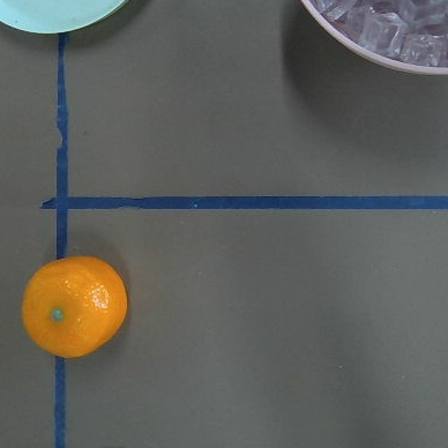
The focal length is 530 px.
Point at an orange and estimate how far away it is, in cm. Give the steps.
Pixel: (75, 300)
Edges: (22, 307), (126, 307)
Span in the image = 126 − 22 = 104 px
Real span ≈ 7.4 cm
Depth = focal length × real span ÷ span in the image = 530 × 7.4 ÷ 104 = 37.7 cm
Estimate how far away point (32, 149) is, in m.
0.446
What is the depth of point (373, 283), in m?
0.398
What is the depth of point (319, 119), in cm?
40.8
